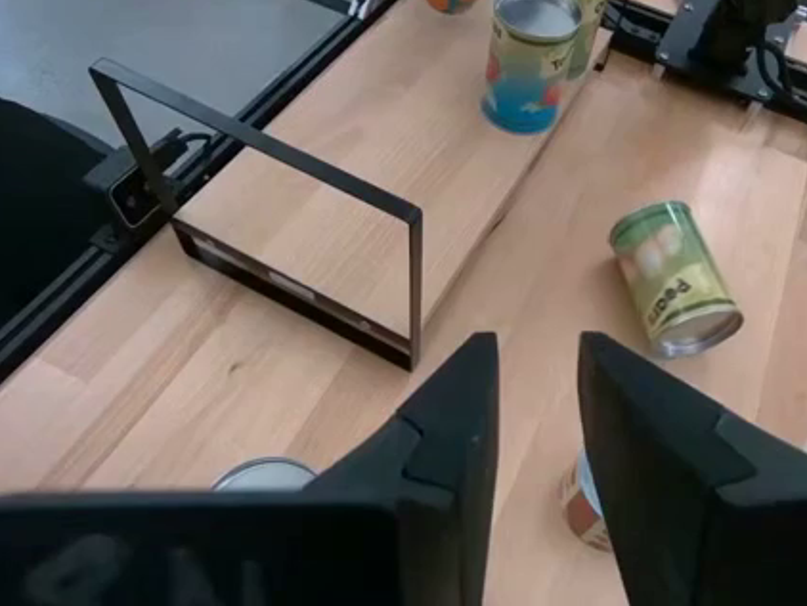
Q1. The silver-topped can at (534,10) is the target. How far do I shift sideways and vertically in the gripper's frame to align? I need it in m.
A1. It's 0.027 m right and 0.069 m up.

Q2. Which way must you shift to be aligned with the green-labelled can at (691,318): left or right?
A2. I'd say right.

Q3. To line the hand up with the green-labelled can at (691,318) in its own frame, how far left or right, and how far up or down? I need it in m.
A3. You'd move 0.129 m right and 0.126 m down.

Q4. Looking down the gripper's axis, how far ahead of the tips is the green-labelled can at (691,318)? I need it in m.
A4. Around 0.279 m forward.

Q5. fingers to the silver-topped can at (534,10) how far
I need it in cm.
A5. That's about 40.7 cm.

